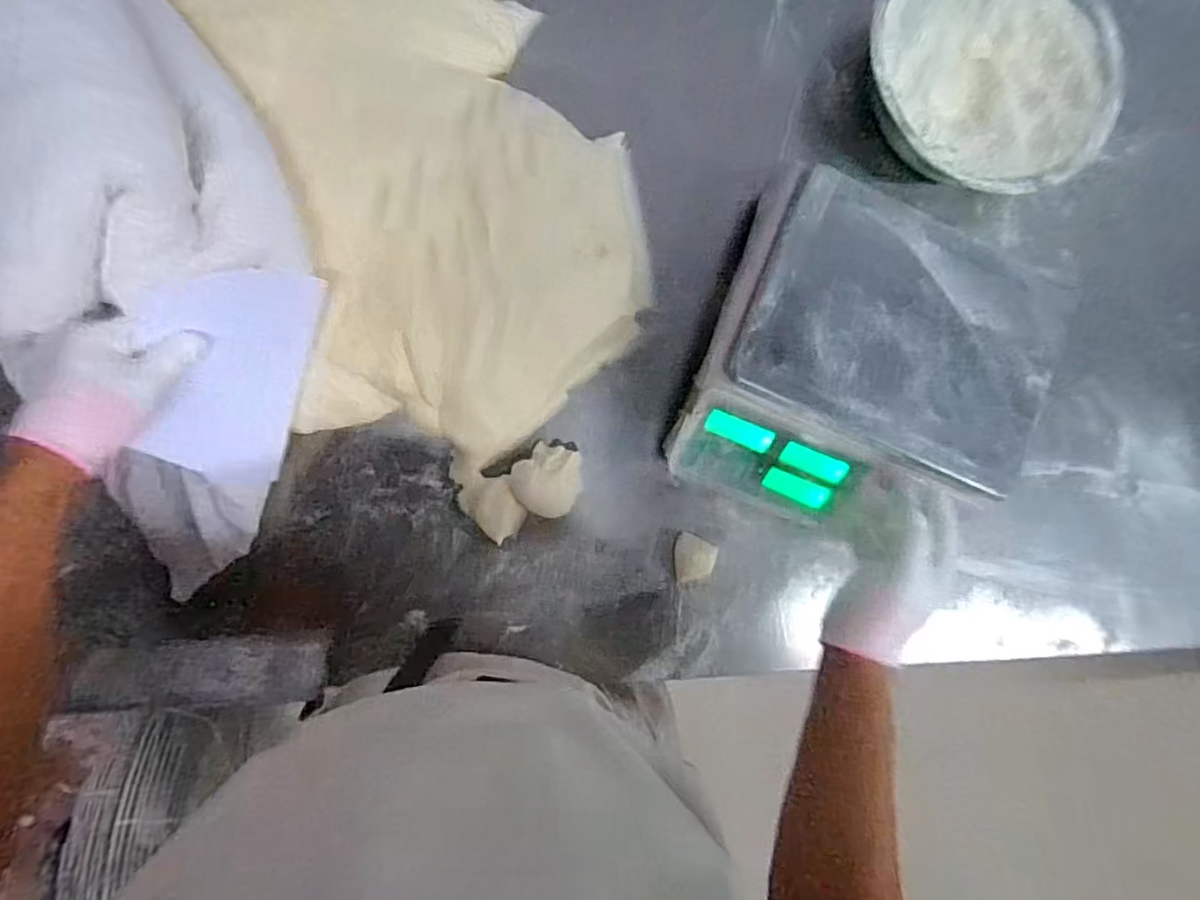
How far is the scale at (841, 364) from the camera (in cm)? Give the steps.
Endpoints: (929, 216), (813, 521)
Physical span ≈ 33.2 cm
Span in the image = √((929 - 813)² + (521 - 216)²) = 326 px
Focal length ≈ 620 px
Distance = focal length × physical span / span in the image = 620 × 33.2 / 326 = 63.1 cm
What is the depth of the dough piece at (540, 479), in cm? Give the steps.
Endpoints: (544, 440), (544, 519)
Physical span ≈ 8.0 cm
Span in the image = 519 - 440 = 79 px
Distance = focal length × physical span / span in the image = 620 × 8.0 / 79 = 62.8 cm
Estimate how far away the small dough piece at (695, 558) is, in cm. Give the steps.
Endpoints: (687, 532), (687, 584)
Physical span ≈ 5.6 cm
Span in the image = 584 - 532 = 52 px
Distance = focal length × physical span / span in the image = 620 × 5.6 / 52 = 66.8 cm
